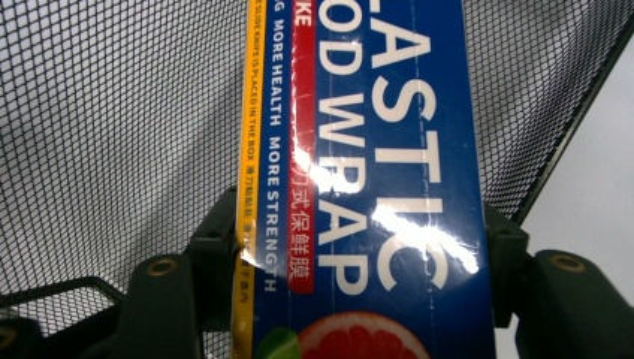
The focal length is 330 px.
> Camera distance of the point at (136, 280)? In inches, please. Return JSON.
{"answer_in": 2.5}
> What depth does the camera see the point at (254, 154) at? In inches, please. Return JSON.
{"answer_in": 3.1}
> The point at (368, 33): less than 1 inch from camera? Return JSON.
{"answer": false}
